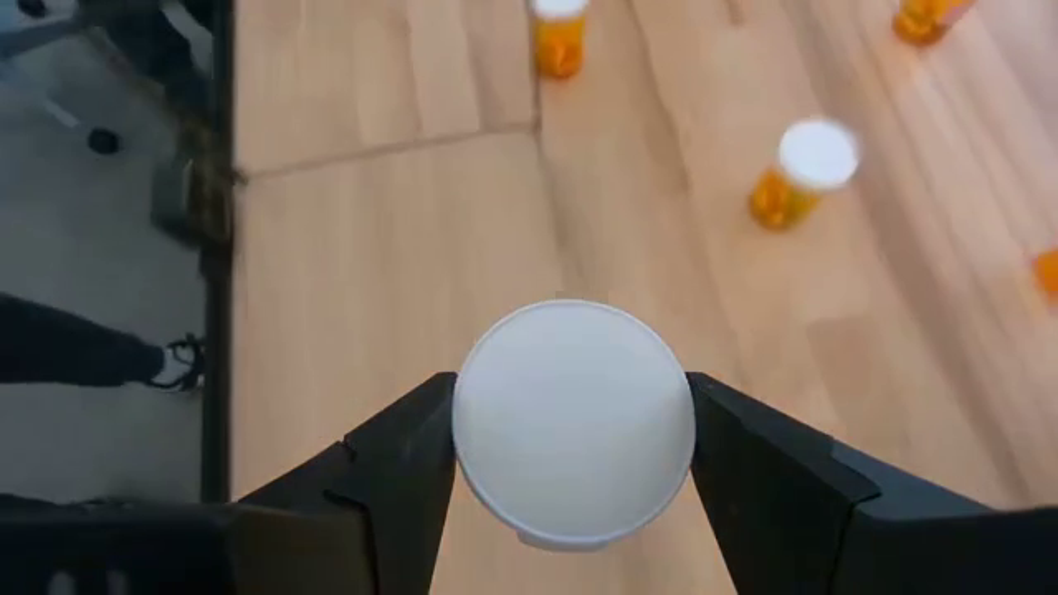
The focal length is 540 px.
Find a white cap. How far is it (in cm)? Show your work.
Position in the image: (571, 402)
Endpoints: (573, 301), (573, 549)
Span in the image = 549 - 301 = 248 px
Real span: about 4.2 cm
Distance from the camera = focal length * real span / span in the image = 540 * 4.2 / 248 = 9.1 cm
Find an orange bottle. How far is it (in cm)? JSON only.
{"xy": [923, 30], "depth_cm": 39.7}
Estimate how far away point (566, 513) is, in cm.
8.9
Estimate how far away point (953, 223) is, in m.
0.360
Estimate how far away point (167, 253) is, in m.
1.303
